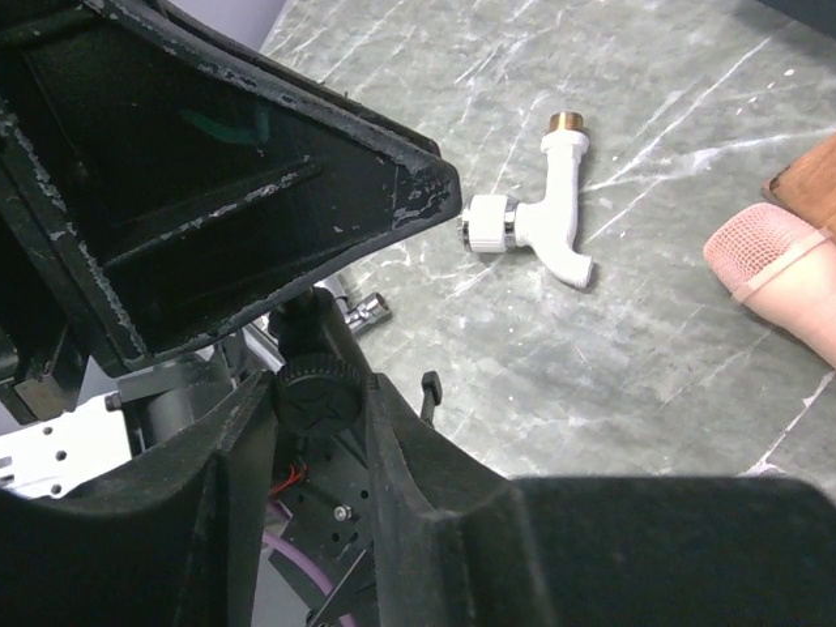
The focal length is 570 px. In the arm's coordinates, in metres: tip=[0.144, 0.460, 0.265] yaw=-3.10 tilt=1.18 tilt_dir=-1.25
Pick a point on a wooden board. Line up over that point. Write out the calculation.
Wooden board: at (828, 188)
Where the gripper would land: (319, 382)
Offset right in the image ≈ 0.143 m
Offset up in the image ≈ 0.109 m
Image right, in the arm's axes = (cos(yaw), sin(yaw)) = (cos(-3.10), sin(-3.10)) = (-0.999, -0.042)
Image up, in the arm's axes = (-sin(yaw), cos(yaw)) = (0.042, -0.999)
Move = offset right × image right + offset up × image up = 0.143 × (-0.999, -0.042) + 0.109 × (0.042, -0.999) = (-0.138, -0.115) m
Goal = tip + move = (0.144, 0.460) + (-0.138, -0.115) = (0.006, 0.345) m
Distance to move = √((-0.138)² + (-0.115)²) = 0.180 m
Lined up before the move (within 0.02 m)? 0.180 ≥ 0.02, so no
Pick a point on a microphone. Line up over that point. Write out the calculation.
Microphone: at (785, 273)
Where the gripper would land: (319, 382)
Offset right in the image ≈ 0.117 m
Offset up in the image ≈ 0.060 m
Image right, in the arm's axes = (cos(yaw), sin(yaw)) = (cos(-3.10), sin(-3.10)) = (-0.999, -0.042)
Image up, in the arm's axes = (-sin(yaw), cos(yaw)) = (0.042, -0.999)
Move = offset right × image right + offset up × image up = 0.117 × (-0.999, -0.042) + 0.060 × (0.042, -0.999) = (-0.114, -0.065) m
Goal = tip + move = (0.144, 0.460) + (-0.114, -0.065) = (0.030, 0.395) m
Distance to move = √((-0.114)² + (-0.065)²) = 0.131 m
Lined up before the move (within 0.02 m)? 0.131 ≥ 0.02, so no
